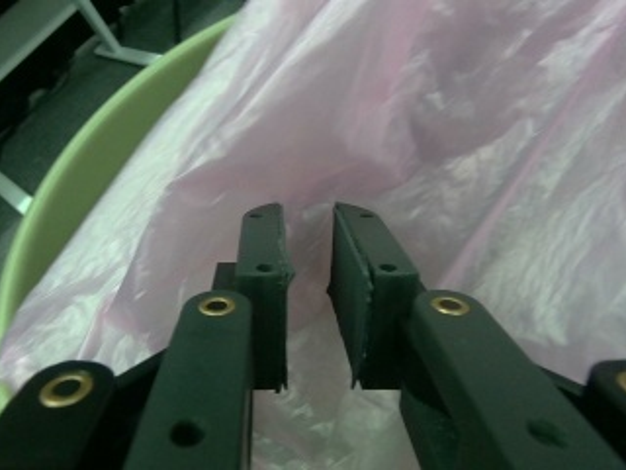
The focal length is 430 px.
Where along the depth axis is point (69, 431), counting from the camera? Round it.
5 cm
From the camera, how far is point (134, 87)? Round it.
18 cm
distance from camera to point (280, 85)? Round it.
12 cm
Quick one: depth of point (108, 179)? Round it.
17 cm
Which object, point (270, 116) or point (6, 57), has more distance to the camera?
point (6, 57)
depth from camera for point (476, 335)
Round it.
7 cm
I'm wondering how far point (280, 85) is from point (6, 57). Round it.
187 cm
